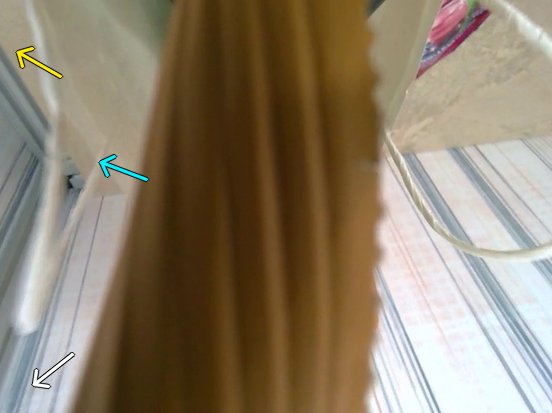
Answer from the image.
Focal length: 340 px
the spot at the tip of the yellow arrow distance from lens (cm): 36.2
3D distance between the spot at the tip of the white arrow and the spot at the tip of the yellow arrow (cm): 35.1
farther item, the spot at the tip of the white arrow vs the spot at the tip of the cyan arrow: spot at the tip of the cyan arrow
